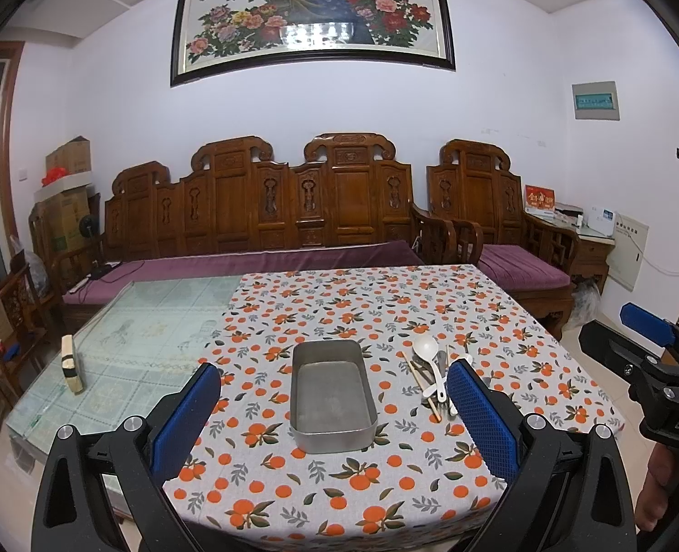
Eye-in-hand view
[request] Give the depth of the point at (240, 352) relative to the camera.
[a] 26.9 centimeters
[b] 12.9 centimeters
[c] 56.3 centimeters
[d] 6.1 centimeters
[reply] c
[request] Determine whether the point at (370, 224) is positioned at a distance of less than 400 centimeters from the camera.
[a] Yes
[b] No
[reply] a
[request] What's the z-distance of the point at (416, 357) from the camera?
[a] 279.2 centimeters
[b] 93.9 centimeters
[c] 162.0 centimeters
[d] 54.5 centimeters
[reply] d
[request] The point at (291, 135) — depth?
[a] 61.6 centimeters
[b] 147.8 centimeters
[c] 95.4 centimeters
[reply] b
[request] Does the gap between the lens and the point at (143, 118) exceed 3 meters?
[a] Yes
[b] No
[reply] b
